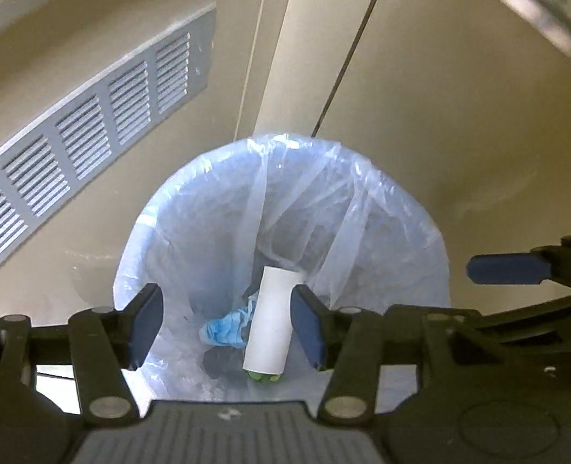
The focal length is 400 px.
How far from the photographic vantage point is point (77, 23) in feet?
0.475

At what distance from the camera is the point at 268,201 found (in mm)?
359

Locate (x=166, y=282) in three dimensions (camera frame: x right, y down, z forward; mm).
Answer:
(-93, 41, 308)

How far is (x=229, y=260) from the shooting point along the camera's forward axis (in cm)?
40.5

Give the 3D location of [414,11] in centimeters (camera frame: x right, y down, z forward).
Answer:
(10.0, -15.7, 25.2)

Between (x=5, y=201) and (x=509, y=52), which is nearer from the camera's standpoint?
(x=5, y=201)

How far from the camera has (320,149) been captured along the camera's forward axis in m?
0.320

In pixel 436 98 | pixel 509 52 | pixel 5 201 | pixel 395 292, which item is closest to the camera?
pixel 5 201

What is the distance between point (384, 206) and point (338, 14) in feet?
0.537

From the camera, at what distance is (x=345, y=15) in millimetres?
291

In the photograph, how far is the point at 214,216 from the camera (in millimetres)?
338

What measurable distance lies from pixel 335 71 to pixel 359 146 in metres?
0.083

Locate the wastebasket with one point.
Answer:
[153,242]

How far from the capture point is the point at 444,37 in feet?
0.830

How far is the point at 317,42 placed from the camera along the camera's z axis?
1.083 feet

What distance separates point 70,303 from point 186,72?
0.245m

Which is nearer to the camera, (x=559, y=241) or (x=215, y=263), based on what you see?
(x=559, y=241)

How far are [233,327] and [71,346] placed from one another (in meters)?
0.351
